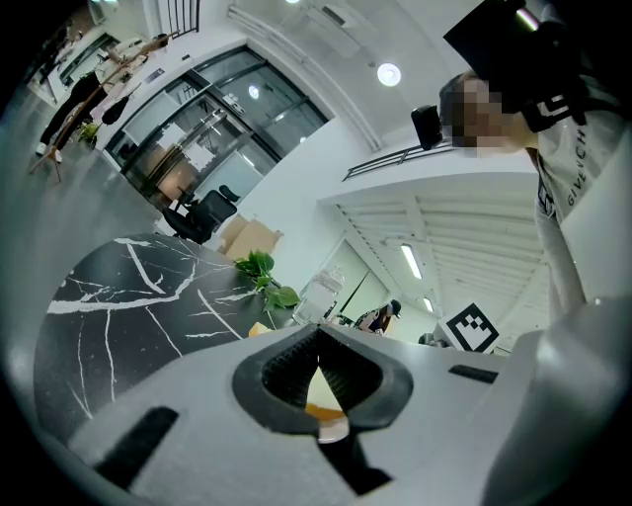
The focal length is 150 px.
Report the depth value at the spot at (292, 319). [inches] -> I'd estimate 15.0 inches.
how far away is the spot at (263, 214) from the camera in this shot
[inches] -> 113.6 inches or so.
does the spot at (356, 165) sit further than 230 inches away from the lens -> no
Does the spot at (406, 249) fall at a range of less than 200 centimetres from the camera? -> no
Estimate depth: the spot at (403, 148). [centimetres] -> Around 263.2 centimetres.
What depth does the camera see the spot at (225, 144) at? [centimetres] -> Depth: 242.5 centimetres.
